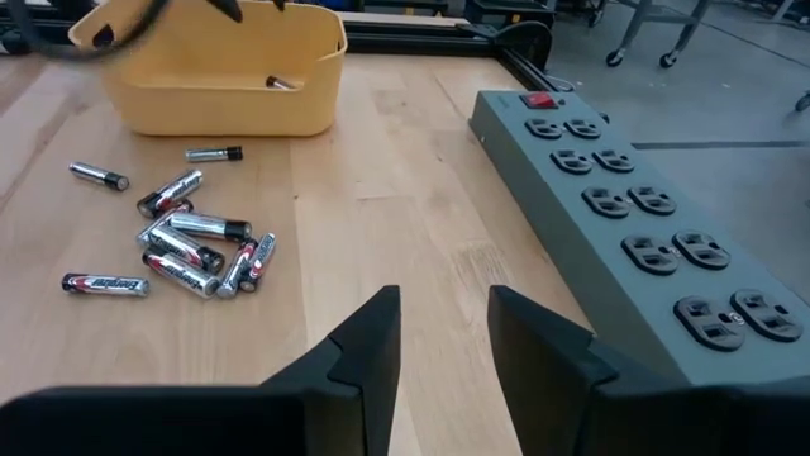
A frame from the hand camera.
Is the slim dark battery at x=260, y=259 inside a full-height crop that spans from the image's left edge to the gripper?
Yes
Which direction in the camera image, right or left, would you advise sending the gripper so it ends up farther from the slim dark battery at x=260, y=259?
Right
